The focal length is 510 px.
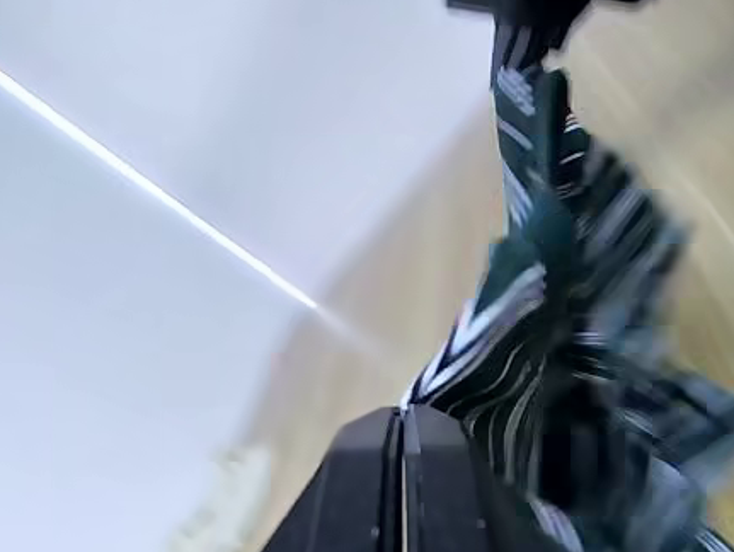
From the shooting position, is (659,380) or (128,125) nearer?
(659,380)

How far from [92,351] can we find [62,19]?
1.887 ft

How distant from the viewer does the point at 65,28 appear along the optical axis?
98.8 cm

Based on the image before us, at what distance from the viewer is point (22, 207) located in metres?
0.915

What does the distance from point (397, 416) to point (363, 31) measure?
0.966 m

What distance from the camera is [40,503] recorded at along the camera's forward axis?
2.240 ft

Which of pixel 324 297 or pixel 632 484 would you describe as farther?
pixel 324 297

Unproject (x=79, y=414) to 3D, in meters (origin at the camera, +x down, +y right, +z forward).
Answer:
(0.212, -0.437, 0.780)

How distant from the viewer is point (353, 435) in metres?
0.083

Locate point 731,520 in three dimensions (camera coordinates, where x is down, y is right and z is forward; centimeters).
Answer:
(11.5, 17.3, 22.4)

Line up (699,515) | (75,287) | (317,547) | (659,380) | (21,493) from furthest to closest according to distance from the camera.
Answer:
(75,287), (21,493), (659,380), (699,515), (317,547)

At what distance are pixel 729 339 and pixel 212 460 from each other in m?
0.797

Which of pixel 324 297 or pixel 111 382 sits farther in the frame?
pixel 324 297

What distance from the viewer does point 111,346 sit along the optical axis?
0.872 m

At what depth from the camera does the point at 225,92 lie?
101.7 centimetres

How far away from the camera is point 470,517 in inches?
2.42

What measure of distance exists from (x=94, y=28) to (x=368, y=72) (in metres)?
0.475

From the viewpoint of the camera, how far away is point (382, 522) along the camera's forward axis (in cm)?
6.2

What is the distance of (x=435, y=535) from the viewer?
59 mm

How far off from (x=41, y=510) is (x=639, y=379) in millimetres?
763

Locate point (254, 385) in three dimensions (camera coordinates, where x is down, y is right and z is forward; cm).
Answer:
(21.7, -22.2, 100.5)

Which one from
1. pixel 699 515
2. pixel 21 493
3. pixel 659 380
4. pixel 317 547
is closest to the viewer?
pixel 317 547

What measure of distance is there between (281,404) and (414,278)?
328 mm
